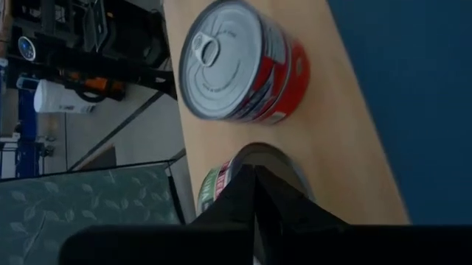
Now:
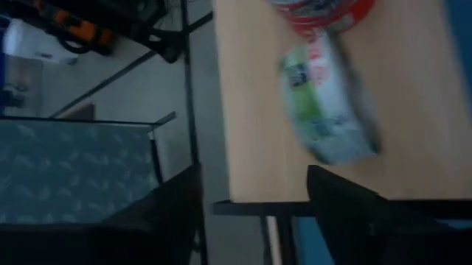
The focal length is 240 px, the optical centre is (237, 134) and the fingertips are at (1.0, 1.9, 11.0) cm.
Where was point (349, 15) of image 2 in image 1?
[278, 112]
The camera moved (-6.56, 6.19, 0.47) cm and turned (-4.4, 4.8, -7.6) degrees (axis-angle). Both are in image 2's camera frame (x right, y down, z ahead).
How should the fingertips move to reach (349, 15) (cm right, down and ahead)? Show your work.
Match in image 1: (278, 112)
Lens distortion: small
Corrected for the turn = (278, 112) rotated by (4.4, -4.8, 7.6) degrees = (262, 98)
Disparity in x = 262 - 349 = -87 px
Pixels from centre = 262 - 237 = 25 px
Depth = (focal length * move right - pixels from centre * move ahead) / disparity = (240 * (-6.56) - 25 * 0.47) / (-87) = (-1574.4 - 11.75) / (-87) = -1586.15 / (-87) = 18.2 cm
Right of the camera: about 8.7 cm
Down from the camera: about -9.2 cm
Offset = (right, down, depth) - fingertips = (8.7, -9.2, 18.2) - (1.0, 1.9, 11.0) = (7.7, -11.1, 7.2) cm
Between the fingers? no
